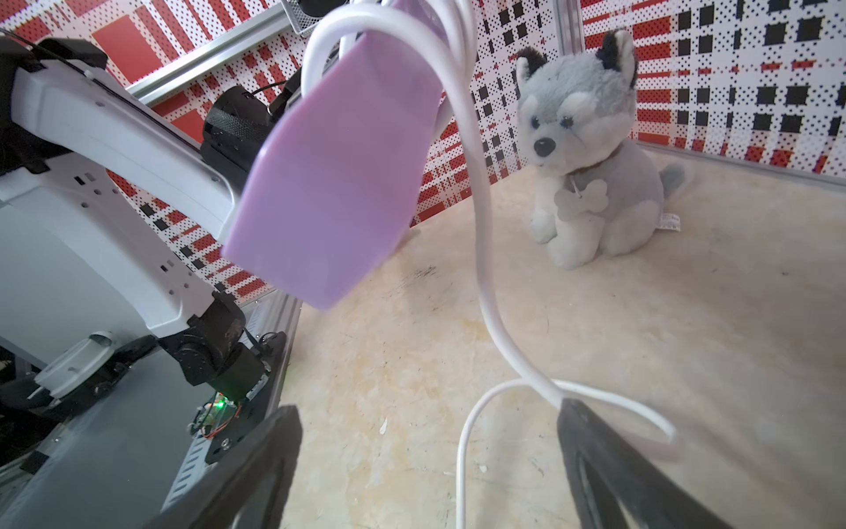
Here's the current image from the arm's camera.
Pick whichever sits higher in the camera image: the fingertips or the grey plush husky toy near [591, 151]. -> The grey plush husky toy near [591, 151]
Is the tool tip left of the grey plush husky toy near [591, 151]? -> Yes
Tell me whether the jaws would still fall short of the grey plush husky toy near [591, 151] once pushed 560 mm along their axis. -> No
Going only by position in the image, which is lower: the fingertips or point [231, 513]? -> Point [231, 513]
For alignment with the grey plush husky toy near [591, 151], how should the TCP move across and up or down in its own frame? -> Right: 164 mm, up: 45 mm
